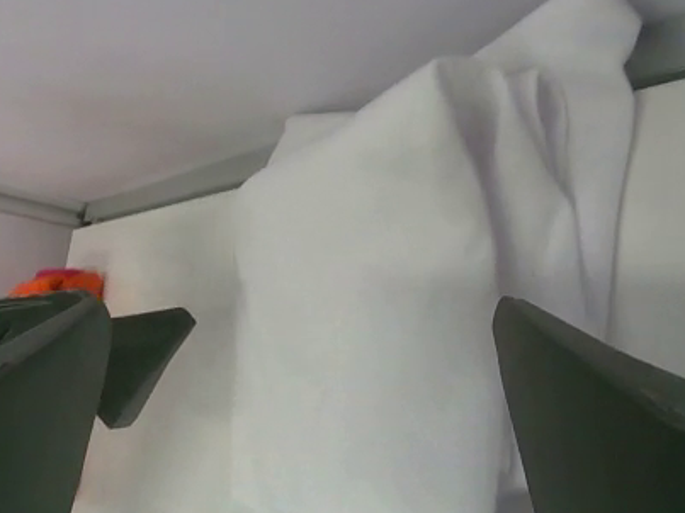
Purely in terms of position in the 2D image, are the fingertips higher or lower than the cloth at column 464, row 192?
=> In the 2D image, the fingertips appear lower than the cloth at column 464, row 192.
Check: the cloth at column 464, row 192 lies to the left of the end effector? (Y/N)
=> N.
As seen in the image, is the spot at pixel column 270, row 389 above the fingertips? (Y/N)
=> N.
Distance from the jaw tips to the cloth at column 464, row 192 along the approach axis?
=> Around 3.0 in to go.
